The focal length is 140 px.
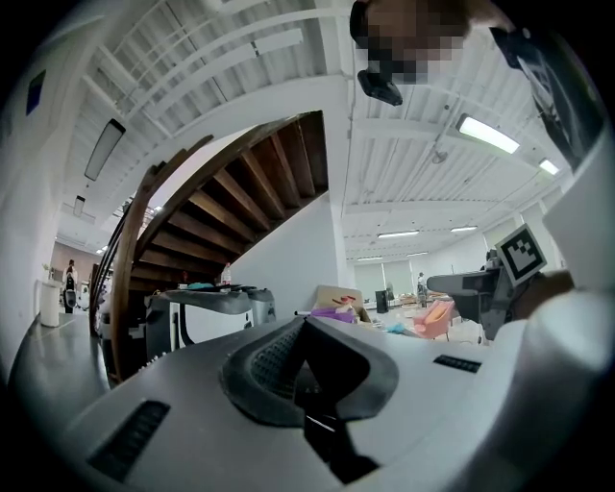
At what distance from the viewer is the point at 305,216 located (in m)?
2.075

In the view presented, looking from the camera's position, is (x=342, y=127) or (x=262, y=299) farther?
(x=262, y=299)

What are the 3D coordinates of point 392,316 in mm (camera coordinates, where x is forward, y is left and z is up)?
(4562, -3308, -2630)

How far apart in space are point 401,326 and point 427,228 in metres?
3.857

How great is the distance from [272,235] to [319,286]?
3.160 ft

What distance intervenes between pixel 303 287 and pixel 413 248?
4768 millimetres

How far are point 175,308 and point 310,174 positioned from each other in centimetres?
190.8

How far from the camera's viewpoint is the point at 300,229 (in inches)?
80.15

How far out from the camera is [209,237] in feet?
4.596

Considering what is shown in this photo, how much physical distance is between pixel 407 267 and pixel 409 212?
305.1 cm

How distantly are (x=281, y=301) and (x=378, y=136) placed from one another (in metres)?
2.162

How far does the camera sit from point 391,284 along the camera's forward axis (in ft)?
15.908

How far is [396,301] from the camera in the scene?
203.68 inches

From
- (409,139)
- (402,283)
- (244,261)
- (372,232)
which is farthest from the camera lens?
(402,283)

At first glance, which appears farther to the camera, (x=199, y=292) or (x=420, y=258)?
(x=420, y=258)

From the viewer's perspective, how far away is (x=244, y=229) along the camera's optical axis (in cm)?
175.0

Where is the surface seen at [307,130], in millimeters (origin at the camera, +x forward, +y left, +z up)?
(1160, -36, 1100)

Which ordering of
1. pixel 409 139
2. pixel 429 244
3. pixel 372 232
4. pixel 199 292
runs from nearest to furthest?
pixel 199 292 → pixel 409 139 → pixel 372 232 → pixel 429 244

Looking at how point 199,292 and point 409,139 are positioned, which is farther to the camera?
point 409,139

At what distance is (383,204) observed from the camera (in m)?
2.578

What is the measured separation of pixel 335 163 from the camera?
1.438 meters

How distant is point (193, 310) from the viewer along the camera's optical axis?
0.609 meters

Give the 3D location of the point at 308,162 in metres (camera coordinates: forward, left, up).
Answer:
(1.584, -0.067, 0.990)
